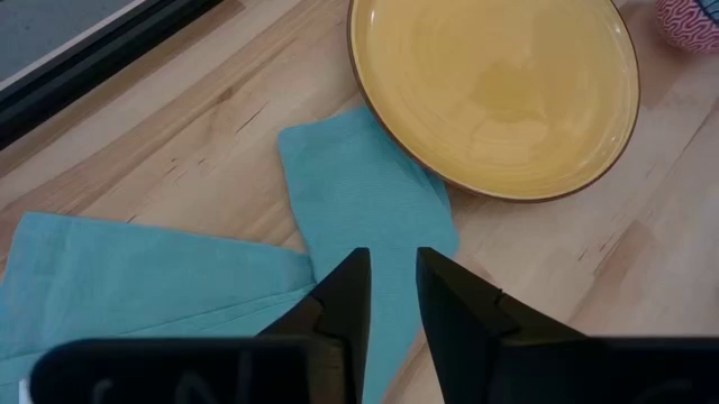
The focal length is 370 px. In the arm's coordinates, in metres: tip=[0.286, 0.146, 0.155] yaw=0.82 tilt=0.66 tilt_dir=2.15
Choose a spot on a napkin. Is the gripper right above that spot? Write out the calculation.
Napkin: at (371, 213)
Where the gripper would land: (338, 294)
Offset right in the picture ≈ 0.023 m
Offset up in the picture ≈ 0.058 m
Picture right, in the arm's axes = (cos(yaw), sin(yaw)) = (cos(0.82), sin(0.82)) = (0.682, 0.731)
Picture up, in the arm's axes = (-sin(yaw), cos(yaw)) = (-0.731, 0.682)
Move = offset right × picture right + offset up × picture up = 0.023 × (0.682, 0.731) + 0.058 × (-0.731, 0.682) = (-0.027, 0.056) m
Goal = tip + move = (0.286, 0.146) + (-0.027, 0.056) = (0.259, 0.202) m
Distance to move = √((-0.027)² + 0.056²) = 0.062 m
Lined up (within 0.02 m)? 0.062 ≥ 0.02, so no
